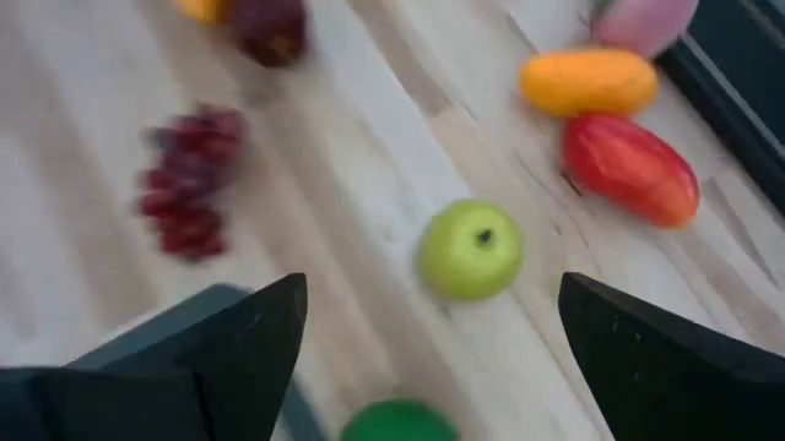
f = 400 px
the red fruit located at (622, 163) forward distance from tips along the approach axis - 20.0 cm.
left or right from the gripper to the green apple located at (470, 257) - Right.
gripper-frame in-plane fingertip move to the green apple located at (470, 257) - Right by 4.0 cm, down by 5.9 cm.
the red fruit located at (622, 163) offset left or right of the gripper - Right by 16.1 cm.
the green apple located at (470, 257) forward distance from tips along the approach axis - 14.4 cm.
